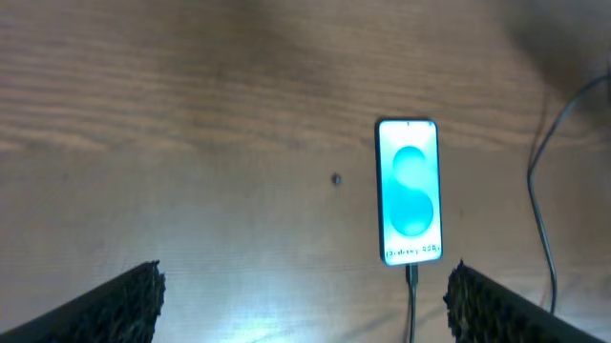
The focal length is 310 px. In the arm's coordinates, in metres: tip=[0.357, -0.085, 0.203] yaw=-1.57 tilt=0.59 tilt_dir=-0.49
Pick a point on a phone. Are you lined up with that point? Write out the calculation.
Phone: pixel (406, 134)
Where the gripper would land: (239, 219)
Error right in the picture ≈ 0.178 m
Error up in the picture ≈ 0.091 m
Picture right, in the arm's axes = (cos(yaw), sin(yaw)) = (cos(-1.57), sin(-1.57)) = (0.001, -1.000)
Picture up, in the arm's axes = (-sin(yaw), cos(yaw)) = (1.000, 0.001)
Move = error right * picture right + error up * picture up = 0.178 * (0.001, -1.000) + 0.091 * (1.000, 0.001) = (0.091, -0.178) m
Goal = tip + move = (0.357, -0.085) + (0.091, -0.178) = (0.448, -0.263) m
Length of the move = sqrt(0.091^2 + (-0.178)^2) = 0.200 m
Lined up (within 0.02 m)? 0.200 >= 0.02, so no
